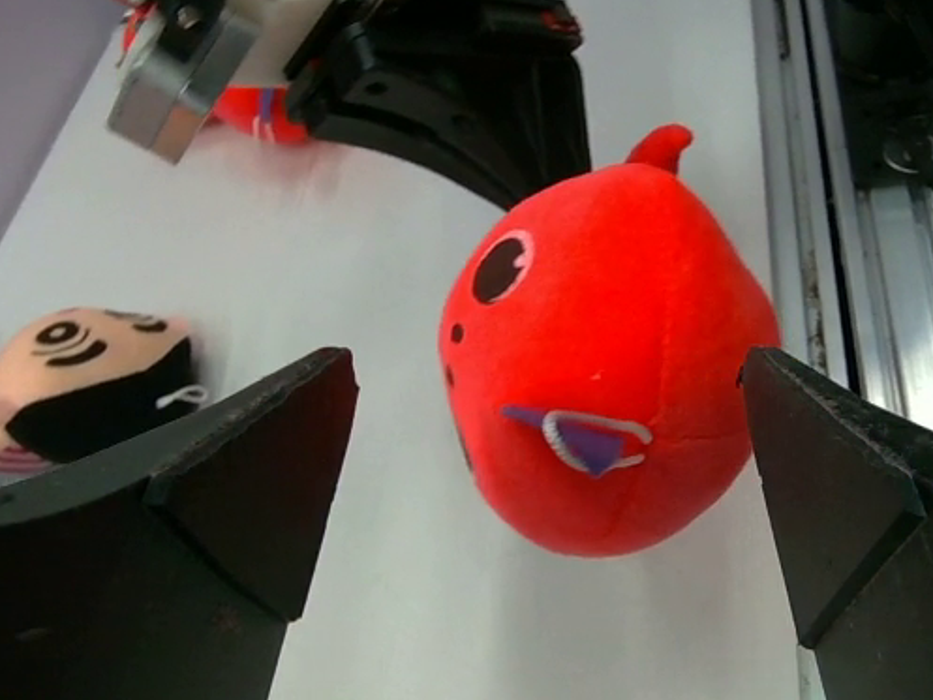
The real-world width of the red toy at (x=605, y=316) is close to ten centimetres.
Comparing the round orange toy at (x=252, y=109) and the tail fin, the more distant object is the round orange toy.
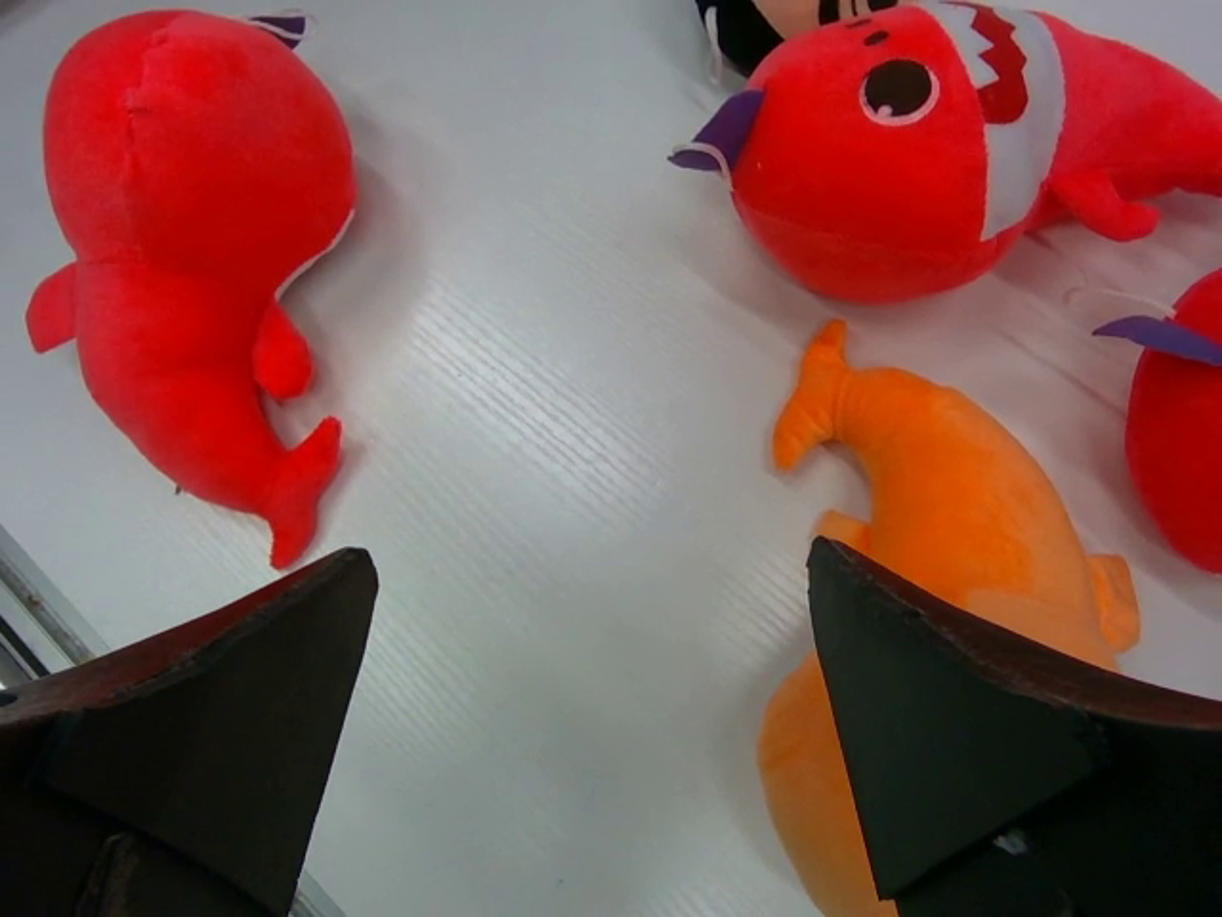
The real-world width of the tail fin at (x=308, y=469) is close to two centimetres.
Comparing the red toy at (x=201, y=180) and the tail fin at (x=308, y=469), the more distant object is the tail fin.
